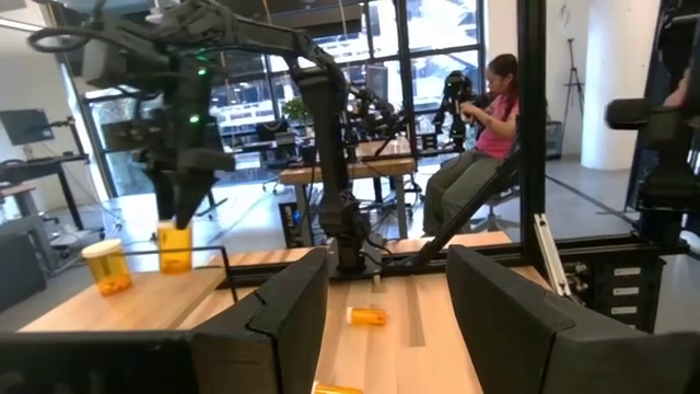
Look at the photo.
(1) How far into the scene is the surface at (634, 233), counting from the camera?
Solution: Looks like 73.3 centimetres.
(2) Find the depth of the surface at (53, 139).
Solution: About 362.3 centimetres.
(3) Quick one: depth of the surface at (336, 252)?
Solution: 76.4 centimetres, roughly.
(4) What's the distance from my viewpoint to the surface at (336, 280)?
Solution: Roughly 74.2 centimetres.
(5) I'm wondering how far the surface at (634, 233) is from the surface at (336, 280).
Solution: Estimated: 63.3 centimetres.
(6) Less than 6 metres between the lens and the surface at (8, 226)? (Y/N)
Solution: Y
